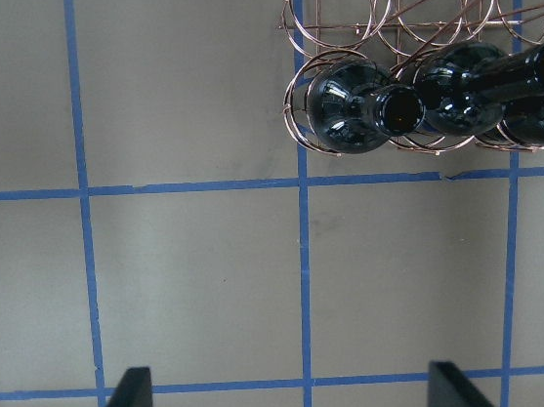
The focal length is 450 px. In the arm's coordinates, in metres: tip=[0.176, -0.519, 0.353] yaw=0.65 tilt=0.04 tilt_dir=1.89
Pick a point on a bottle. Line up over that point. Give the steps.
Bottle: at (464, 82)
Spot straight below the gripper: (260, 235)
Offset right in the image ≈ 0.143 m
Offset up in the image ≈ 0.131 m
Image right, in the arm's axes = (cos(yaw), sin(yaw)) = (cos(0.65), sin(0.65)) = (0.796, 0.605)
Image up, in the arm's axes = (-sin(yaw), cos(yaw)) = (-0.605, 0.796)
Move = offset right × image right + offset up × image up = 0.143 × (0.796, 0.605) + 0.131 × (-0.605, 0.796) = (0.035, 0.191) m
Target = tip + move = (0.176, -0.519) + (0.035, 0.191) = (0.211, -0.328) m
Distance to move = √(0.035² + 0.191²) = 0.194 m
Lined up already (within 0.02 m)? 0.194 ≥ 0.02, so no
